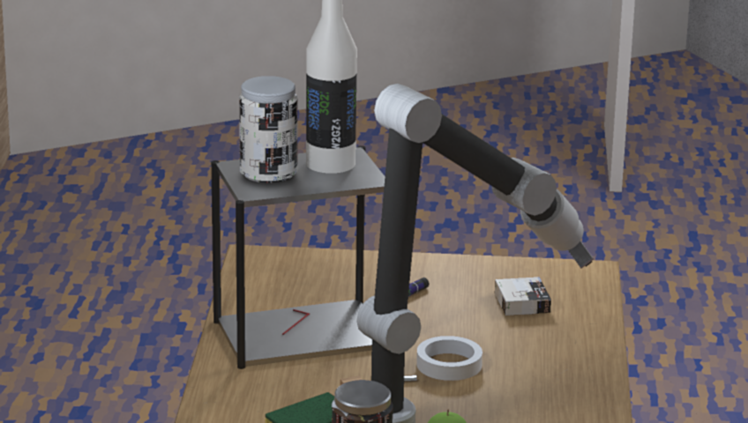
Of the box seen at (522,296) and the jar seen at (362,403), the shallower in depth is the jar.
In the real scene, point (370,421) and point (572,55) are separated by 3.8 meters, point to point.
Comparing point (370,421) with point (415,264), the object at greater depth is point (415,264).
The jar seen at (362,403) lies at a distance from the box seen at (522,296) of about 0.6 meters.
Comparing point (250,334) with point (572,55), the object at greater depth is point (572,55).
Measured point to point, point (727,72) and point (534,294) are 3.3 meters apart.
